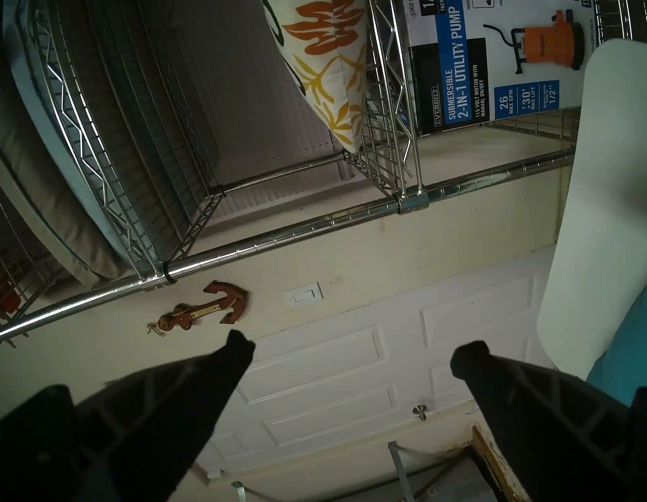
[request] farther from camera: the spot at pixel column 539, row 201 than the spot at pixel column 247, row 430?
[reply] No.
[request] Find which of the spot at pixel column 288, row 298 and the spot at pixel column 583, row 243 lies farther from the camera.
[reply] The spot at pixel column 288, row 298.
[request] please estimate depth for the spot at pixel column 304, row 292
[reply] 1.036 m.
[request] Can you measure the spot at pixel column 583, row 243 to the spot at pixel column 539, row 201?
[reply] 0.793 m.
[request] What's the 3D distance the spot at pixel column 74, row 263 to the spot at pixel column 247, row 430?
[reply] 1.213 m.
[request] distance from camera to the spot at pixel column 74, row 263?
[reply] 0.447 m.
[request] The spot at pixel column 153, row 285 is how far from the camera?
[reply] 0.413 m.
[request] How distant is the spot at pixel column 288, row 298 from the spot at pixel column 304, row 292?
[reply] 0.054 m.
